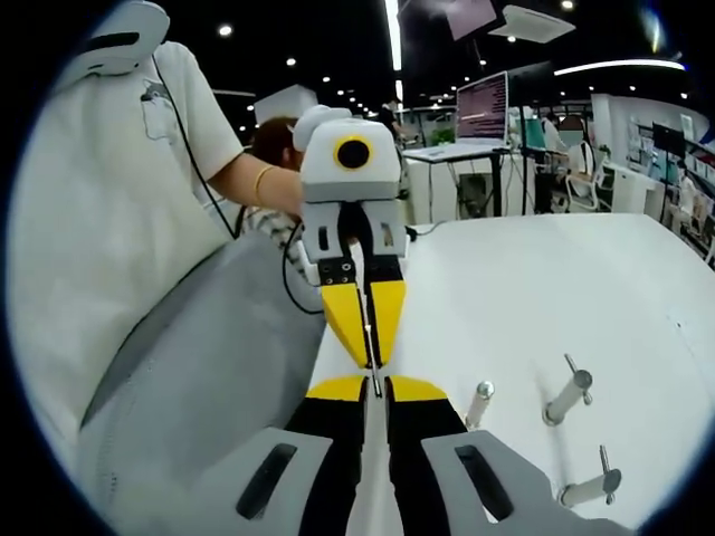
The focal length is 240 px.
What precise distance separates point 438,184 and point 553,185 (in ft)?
3.690

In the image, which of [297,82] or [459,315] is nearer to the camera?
[459,315]

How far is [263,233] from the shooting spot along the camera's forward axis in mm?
306

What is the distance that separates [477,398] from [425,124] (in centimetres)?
565.7

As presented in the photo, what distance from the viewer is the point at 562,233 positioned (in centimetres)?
41.3

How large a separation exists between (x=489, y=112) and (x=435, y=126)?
497.3 centimetres

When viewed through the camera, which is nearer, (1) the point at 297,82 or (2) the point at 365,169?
(2) the point at 365,169

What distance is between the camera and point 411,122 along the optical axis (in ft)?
14.853

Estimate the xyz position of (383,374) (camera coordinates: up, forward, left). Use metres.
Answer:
(-0.109, 0.237, -0.015)

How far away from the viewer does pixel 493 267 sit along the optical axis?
0.364 metres

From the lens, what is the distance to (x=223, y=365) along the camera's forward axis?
0.663 feet

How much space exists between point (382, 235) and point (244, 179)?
10.85 inches

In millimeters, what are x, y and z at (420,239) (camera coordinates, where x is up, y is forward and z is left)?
(72, 505, -111)

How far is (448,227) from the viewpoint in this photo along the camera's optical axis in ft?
1.764

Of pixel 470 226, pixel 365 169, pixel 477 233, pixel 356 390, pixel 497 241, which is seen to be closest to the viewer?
pixel 356 390

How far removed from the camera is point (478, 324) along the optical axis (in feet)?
0.882

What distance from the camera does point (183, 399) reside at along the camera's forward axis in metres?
0.150
